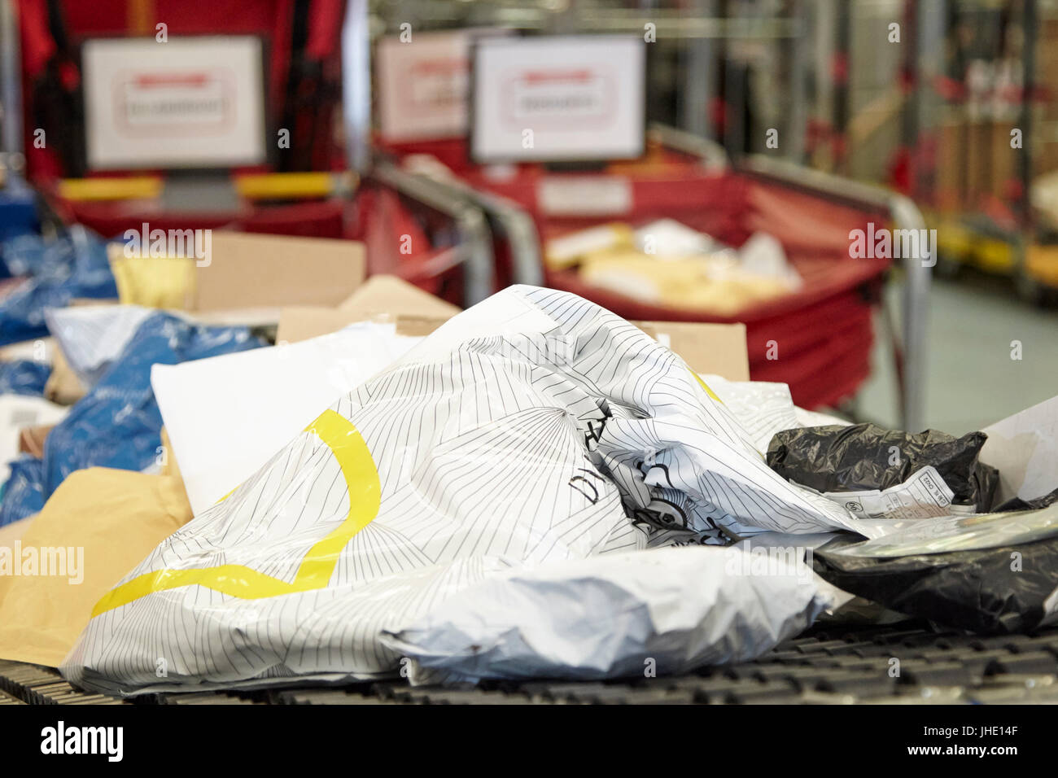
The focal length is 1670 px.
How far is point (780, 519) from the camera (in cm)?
113.4
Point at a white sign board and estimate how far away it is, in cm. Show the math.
Position in the image: (175, 102)
Edges: (85, 102), (264, 102)
Span in pixels = 264 - 85 = 179 px
Actual span ≈ 28.3 cm
Depth = focal length · actual span / span in pixels = 1670 · 28.3 / 179 = 264.0 cm
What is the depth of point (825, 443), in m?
1.212
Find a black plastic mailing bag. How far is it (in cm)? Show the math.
Position in the image: (885, 464)
Edges: (769, 451), (998, 478)
Span in pixels = √((998 - 769)² + (478 - 451)²) = 231 px
Actual span ≈ 16.4 cm
Depth = focal length · actual span / span in pixels = 1670 · 16.4 / 231 = 118.6 cm
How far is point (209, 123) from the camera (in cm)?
267.4
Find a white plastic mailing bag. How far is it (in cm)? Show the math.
Position in the image: (437, 503)
Edges: (63, 668), (710, 395)
Span in pixels = √((710 - 63)² + (668 - 395)²) = 702 px
Actual span ≈ 47.3 cm
Depth = focal length · actual span / span in pixels = 1670 · 47.3 / 702 = 112.5 cm
